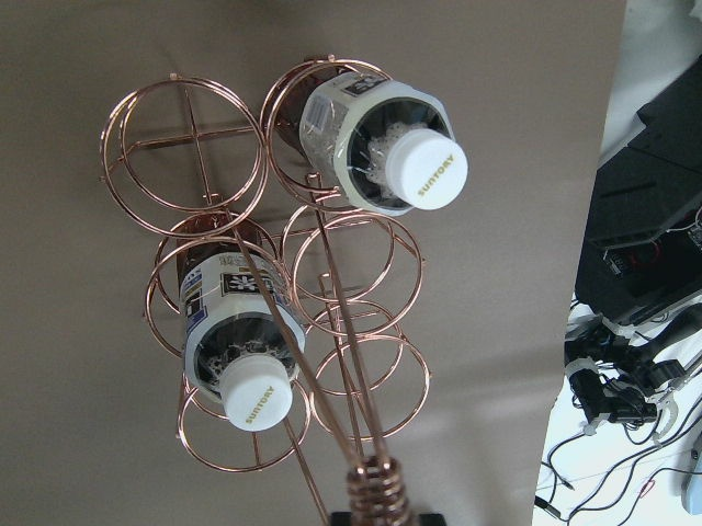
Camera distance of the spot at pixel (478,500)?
66.8 centimetres
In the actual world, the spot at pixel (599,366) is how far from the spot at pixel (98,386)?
62.5 centimetres
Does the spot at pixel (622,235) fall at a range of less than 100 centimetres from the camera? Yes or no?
yes
